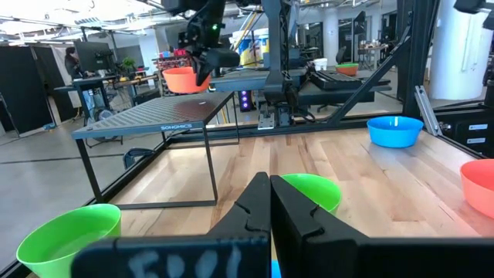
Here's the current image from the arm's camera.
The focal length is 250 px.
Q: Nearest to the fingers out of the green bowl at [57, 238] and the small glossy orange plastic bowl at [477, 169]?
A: the green bowl
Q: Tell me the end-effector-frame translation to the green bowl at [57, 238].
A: left: 242 mm, down: 156 mm and forward: 143 mm
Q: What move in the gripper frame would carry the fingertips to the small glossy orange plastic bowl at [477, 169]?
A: right: 313 mm, down: 102 mm and forward: 221 mm
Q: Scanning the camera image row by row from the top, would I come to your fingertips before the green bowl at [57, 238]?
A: yes
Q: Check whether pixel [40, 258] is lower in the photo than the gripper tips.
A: yes
